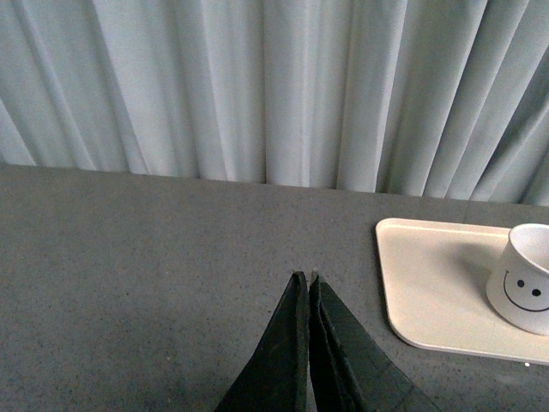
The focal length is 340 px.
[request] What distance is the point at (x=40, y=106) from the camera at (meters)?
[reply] Around 0.631 meters.
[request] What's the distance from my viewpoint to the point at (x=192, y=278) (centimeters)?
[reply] I'd estimate 43.6 centimeters.
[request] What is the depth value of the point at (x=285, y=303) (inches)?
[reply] Looks like 3.3 inches.
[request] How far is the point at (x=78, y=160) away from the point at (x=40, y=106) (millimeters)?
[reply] The distance is about 114 millimeters.
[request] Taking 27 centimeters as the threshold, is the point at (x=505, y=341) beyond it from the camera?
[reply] yes
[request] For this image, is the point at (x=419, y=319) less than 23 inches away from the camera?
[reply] yes
